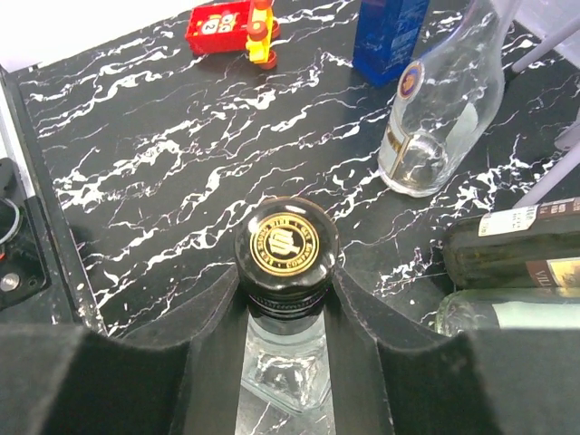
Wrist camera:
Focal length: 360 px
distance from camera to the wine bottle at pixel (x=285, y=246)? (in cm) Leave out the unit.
11.9
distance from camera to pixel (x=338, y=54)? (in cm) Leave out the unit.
52.3
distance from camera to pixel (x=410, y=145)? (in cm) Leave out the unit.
34.3
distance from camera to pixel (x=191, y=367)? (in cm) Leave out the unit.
6.2
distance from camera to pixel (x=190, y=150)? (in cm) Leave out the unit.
45.7
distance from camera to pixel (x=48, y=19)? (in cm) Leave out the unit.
53.3
